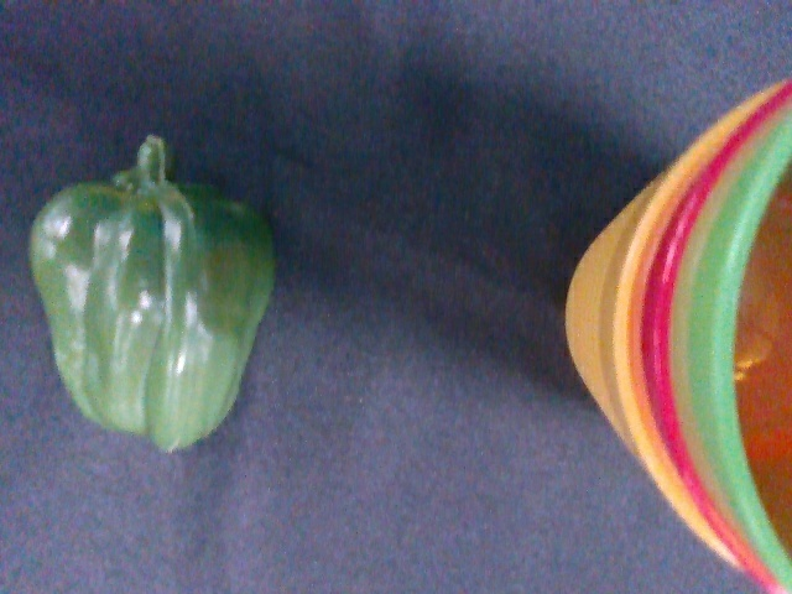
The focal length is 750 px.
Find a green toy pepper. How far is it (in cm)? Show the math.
Pixel: (150, 327)
Opposite edges: (40, 213), (242, 370)
Size in the image = √((242 - 40)² + (370 - 213)²) = 256 px
Actual size ≈ 5.2 cm
Distance from the camera = focal length × actual size / size in the image = 750 × 5.2 / 256 = 15.2 cm
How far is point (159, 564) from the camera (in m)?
0.190
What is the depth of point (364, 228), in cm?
18.8
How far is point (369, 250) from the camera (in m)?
0.188
